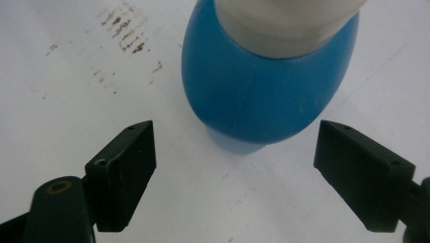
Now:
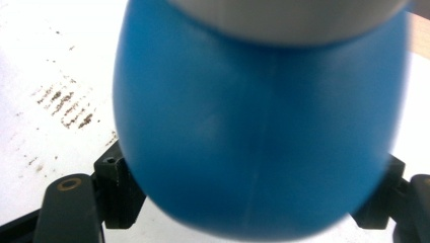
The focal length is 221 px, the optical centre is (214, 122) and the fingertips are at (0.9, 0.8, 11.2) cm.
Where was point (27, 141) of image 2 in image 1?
[93, 56]
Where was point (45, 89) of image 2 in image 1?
[108, 13]
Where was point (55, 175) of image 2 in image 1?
[112, 88]
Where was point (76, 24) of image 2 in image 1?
out of view
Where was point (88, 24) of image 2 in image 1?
out of view
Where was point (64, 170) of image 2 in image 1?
[119, 85]
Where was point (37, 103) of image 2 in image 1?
[101, 25]
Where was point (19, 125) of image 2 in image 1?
[88, 41]
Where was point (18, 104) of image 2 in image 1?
[87, 23]
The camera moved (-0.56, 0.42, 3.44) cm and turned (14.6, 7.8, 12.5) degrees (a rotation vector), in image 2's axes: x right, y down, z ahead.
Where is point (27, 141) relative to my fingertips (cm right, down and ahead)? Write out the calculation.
Same point in image 1: (93, 56)
Lens distortion: small
Without the rotation = (93, 56) rotated by (-14.6, -7.8, -12.5) degrees = (49, 143)
Shift in x = 49 − 27 = 22 px
Pixels from centre = 49 − 214 = -165 px
Depth = (focal length × move right − pixels from centre × move ahead) ÷ shift = (221 × (-0.56) − (-165) × 3.44) ÷ 22 = (-123.76 − (-567.6)) ÷ 22 = 443.84 ÷ 22 = 20.2 cm
Right of the camera = (x − centre x) × depth ÷ focal length = (27 − 214) × 20.2 ÷ 221 = -17.1 cm
Down from the camera = (y − centre y) × depth ÷ focal length = (141 − 122) × 20.2 ÷ 221 = 1.7 cm
From the fingertips = (right, down, depth) − fingertips = (-17.1, 1.7, 20.2) − (0.9, 0.8, 11.2) = (-18.0, 0.9, 9.0) cm
Between the fingers? no
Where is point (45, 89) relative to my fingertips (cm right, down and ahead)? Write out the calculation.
Same point in image 1: (108, 13)
Lens distortion: small
Without the rotation = (108, 13) rotated by (-14.6, -7.8, -12.5) degrees = (63, 98)
Shift in x = 63 − 45 = 18 px
Pixels from centre = 63 − 214 = -151 px
Depth = (focal length × move right − pixels from centre × move ahead) ÷ shift = (221 × (-0.56) − (-151) × 3.44) ÷ 18 = (-123.76 − (-519.44)) ÷ 18 = 395.68 ÷ 18 = 22.0 cm
Right of the camera ≈ -17.0 cm
Down from the camera ≈ -3.3 cm
From the fingertips = (right, down, depth) − fingertips = (-17.0, -3.3, 22.0) − (0.9, 0.8, 11.2) = (-17.9, -4.1, 10.8) cm
Between the fingers? no
